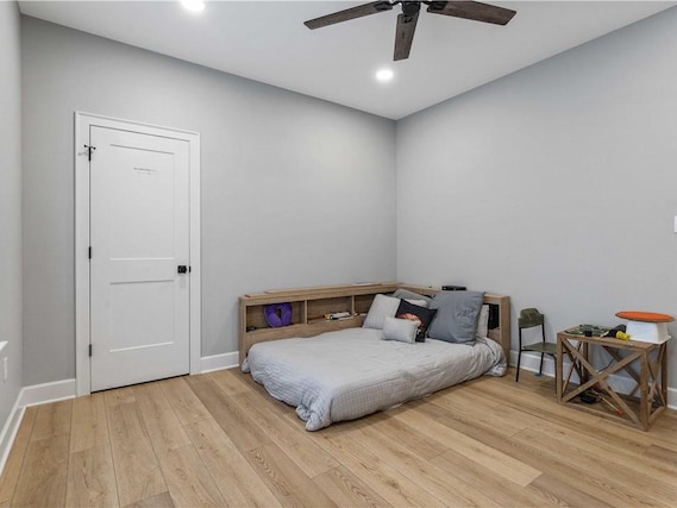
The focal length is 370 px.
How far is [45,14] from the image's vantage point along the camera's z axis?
9.06ft

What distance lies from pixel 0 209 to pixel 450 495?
2780 millimetres

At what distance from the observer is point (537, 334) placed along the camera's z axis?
11.1 feet

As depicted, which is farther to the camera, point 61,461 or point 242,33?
point 242,33

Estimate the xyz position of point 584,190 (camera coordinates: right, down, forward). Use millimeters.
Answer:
(2054, -525, 3018)

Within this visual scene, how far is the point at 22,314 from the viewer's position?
2.73 metres

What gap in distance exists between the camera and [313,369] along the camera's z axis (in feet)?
8.86

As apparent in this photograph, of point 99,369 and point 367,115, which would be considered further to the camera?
point 367,115

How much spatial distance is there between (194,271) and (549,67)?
368 cm

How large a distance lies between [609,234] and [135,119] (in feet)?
13.1

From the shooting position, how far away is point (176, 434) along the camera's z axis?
2339 mm

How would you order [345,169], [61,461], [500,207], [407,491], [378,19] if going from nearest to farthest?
[407,491] → [61,461] → [378,19] → [500,207] → [345,169]

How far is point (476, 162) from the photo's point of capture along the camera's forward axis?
3873mm

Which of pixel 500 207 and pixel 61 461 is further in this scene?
pixel 500 207

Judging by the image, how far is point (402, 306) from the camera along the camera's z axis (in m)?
3.81

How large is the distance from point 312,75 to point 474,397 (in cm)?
324

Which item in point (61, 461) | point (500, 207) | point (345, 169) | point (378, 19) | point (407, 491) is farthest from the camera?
point (345, 169)

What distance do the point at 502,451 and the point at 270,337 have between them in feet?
7.46

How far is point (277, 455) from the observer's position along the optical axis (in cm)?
209

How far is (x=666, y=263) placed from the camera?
2.57 metres

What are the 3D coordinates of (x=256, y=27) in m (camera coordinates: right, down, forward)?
(-0.63, -1.73, 2.86)

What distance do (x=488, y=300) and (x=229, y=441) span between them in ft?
8.68

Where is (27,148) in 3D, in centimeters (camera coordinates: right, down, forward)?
(-225, -77, 278)
